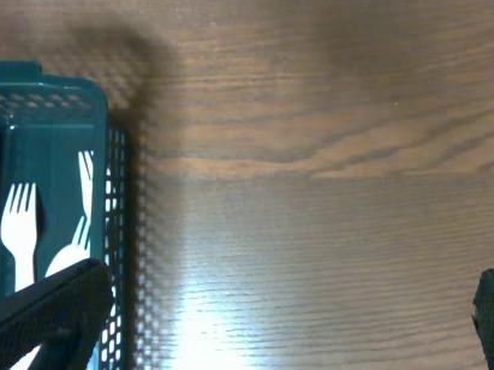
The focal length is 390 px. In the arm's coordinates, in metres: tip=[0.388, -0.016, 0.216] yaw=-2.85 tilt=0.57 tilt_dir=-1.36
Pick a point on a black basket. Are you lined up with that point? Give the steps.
Black basket: at (6, 119)
Where the gripper would land: (276, 232)
Offset right in the picture ≈ -0.211 m
Offset up in the picture ≈ 0.085 m
Picture right, in the arm's axes = (cos(yaw), sin(yaw)) = (cos(-2.85), sin(-2.85)) = (-0.958, -0.287)
Picture up, in the arm's axes = (-sin(yaw), cos(yaw)) = (0.287, -0.958)
Move = offset right × picture right + offset up × picture up = -0.211 × (-0.958, -0.287) + 0.085 × (0.287, -0.958) = (0.227, -0.021) m
Goal = tip + move = (0.388, -0.016) + (0.227, -0.021) = (0.615, -0.037) m
Distance to move = √(0.227² + (-0.021)²) = 0.228 m
Lined up (within 0.02 m)? 0.228 ≥ 0.02, so no
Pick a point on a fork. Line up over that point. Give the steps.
Fork: at (19, 214)
Where the gripper would land: (276, 232)
Offset right in the picture ≈ -0.200 m
Offset up in the picture ≈ 0.013 m
Picture right, in the arm's axes = (cos(yaw), sin(yaw)) = (cos(-2.85), sin(-2.85)) = (-0.958, -0.287)
Picture up, in the arm's axes = (-sin(yaw), cos(yaw)) = (0.287, -0.958)
Move = offset right × picture right + offset up × picture up = -0.200 × (-0.958, -0.287) + 0.013 × (0.287, -0.958) = (0.195, 0.045) m
Goal = tip + move = (0.388, -0.016) + (0.195, 0.045) = (0.583, 0.029) m
Distance to move = √(0.195² + 0.045²) = 0.200 m
Lined up to begin with (within 0.02 m)? 0.200 ≥ 0.02, so no
